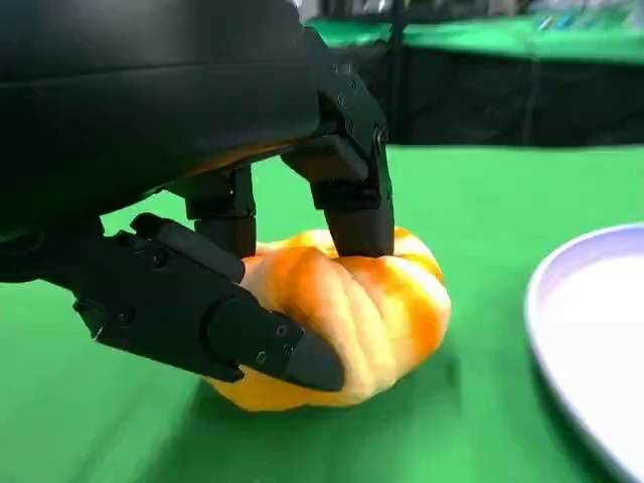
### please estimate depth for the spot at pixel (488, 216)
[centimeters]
29.3

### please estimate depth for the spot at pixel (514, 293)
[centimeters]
21.2

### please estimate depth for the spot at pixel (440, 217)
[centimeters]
29.7

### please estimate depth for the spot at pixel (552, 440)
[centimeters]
13.7

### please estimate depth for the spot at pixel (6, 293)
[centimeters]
24.6

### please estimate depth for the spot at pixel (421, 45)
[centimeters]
66.8

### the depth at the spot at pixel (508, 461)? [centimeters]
13.2

